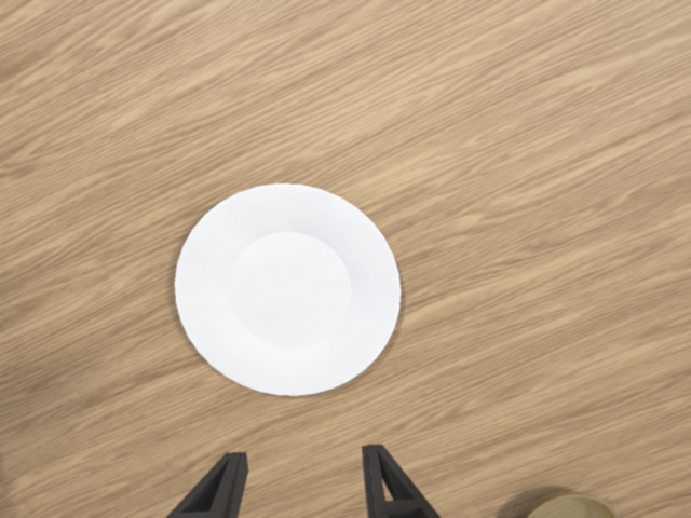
[INFO] sensor-to-plate @ (287, 289) distance: 340 millimeters
[INFO] the plate @ (287, 289) → point (687, 174) length: 312 millimeters
[INFO] d(point (442, 10), point (356, 81)): 72 millimeters
